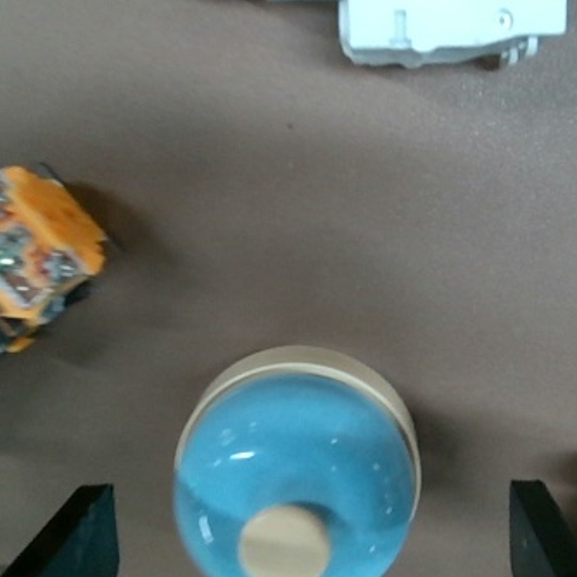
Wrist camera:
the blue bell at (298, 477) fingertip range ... 2.1 cm
